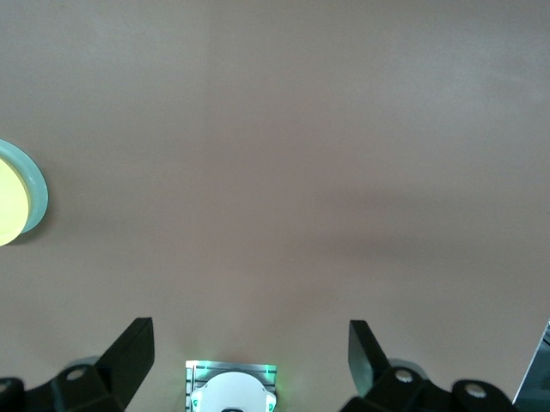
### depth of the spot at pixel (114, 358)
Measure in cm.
11.6cm

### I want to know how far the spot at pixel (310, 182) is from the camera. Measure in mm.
601mm

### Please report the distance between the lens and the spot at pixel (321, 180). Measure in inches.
23.6in

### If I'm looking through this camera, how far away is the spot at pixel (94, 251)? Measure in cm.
62.8cm

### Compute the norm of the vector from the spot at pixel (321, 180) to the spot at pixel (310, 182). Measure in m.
0.020m

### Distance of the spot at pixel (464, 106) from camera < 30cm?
No

